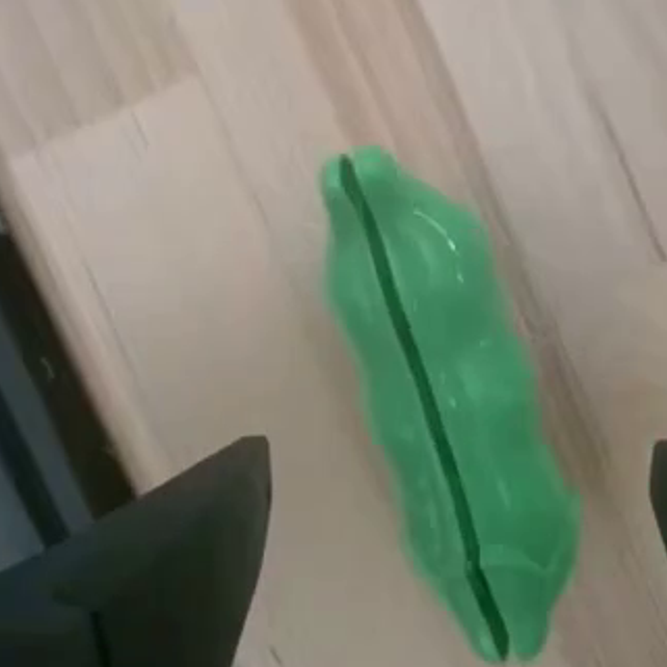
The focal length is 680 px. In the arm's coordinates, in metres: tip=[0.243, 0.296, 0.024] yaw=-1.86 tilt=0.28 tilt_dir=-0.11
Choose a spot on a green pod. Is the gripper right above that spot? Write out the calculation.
Green pod: pixel (489, 501)
Spot straight below the gripper: (475, 460)
Offset right in the picture ~ 0.002 m
Offset up in the picture ~ -0.008 m
Picture right, in the arm's axes = (cos(yaw), sin(yaw)) = (cos(-1.86), sin(-1.86)) = (-0.285, -0.958)
Picture up, in the arm's axes = (-sin(yaw), cos(yaw)) = (0.958, -0.285)
Move = offset right * picture right + offset up * picture up = 0.002 * (-0.285, -0.958) + (-0.008) * (0.958, -0.285) = (-0.008, 0.000) m
Goal = tip + move = (0.243, 0.296) + (-0.008, 0.000) = (0.235, 0.296) m
Length of the move = sqrt((-0.008)**2 + 0.000**2) = 0.008 m
Lined up (within 0.02 m)? 0.008 < 0.02, so yes
